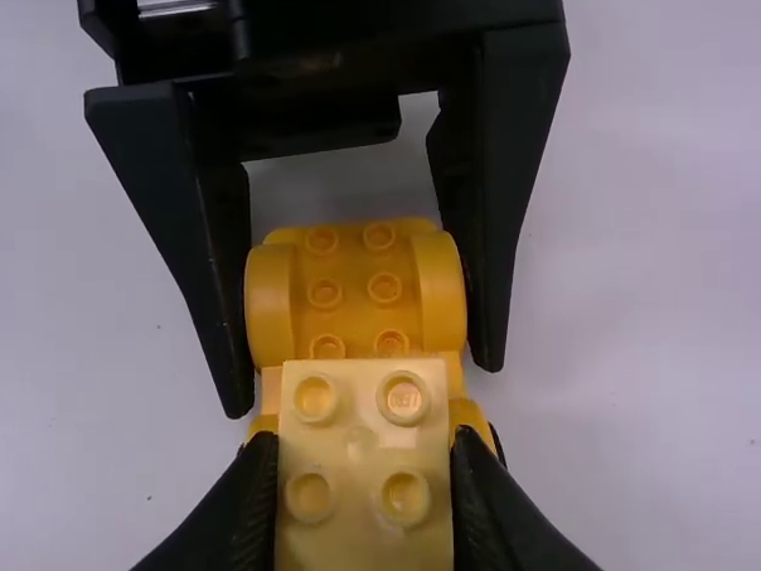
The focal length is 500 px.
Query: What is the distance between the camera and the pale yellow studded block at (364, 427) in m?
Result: 0.088 m
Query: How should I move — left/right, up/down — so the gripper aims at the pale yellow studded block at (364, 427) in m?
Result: 0.000 m right, 0.010 m up
